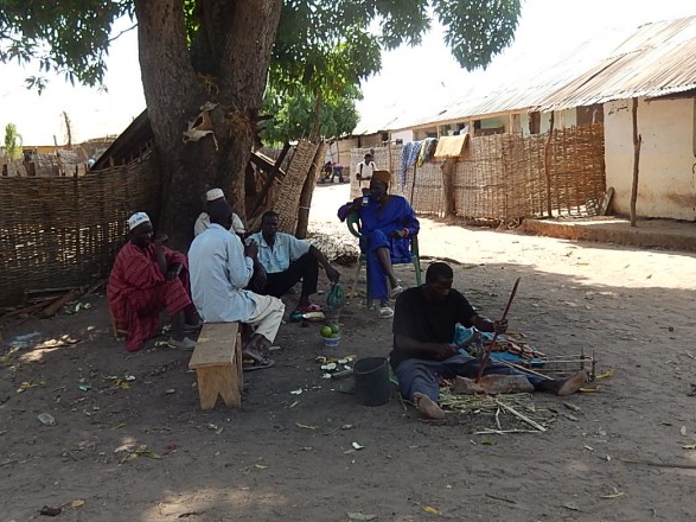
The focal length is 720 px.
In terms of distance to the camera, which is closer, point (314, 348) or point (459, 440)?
point (459, 440)

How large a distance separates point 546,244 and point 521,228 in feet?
7.07

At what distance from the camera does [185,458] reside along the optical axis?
3967 millimetres

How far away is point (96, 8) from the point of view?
8.00 metres

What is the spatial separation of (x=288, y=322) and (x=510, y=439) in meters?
3.21

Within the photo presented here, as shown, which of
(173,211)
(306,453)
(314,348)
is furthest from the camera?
(173,211)

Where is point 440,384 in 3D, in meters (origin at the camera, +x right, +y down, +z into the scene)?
(0.61, 0.82, 4.77)

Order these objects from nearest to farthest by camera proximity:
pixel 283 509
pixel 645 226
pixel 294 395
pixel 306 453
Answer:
pixel 283 509, pixel 306 453, pixel 294 395, pixel 645 226

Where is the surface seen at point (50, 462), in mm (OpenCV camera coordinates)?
(-1712, 1157, 4011)

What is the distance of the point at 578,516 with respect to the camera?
3.15 metres

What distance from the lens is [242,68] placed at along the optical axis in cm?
755

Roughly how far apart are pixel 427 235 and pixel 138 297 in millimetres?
9046

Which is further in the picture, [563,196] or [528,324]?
[563,196]

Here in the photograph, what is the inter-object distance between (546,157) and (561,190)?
785mm

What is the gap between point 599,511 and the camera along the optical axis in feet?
10.5

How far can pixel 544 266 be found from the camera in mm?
10297

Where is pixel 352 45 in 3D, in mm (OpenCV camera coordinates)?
(63, -3242, 10802)

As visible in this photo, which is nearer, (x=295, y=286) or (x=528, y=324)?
(x=528, y=324)

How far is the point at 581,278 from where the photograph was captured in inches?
360

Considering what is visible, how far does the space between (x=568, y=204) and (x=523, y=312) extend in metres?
8.47

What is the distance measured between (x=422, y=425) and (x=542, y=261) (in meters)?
7.01

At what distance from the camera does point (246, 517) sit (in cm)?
322

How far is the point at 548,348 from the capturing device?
577 centimetres
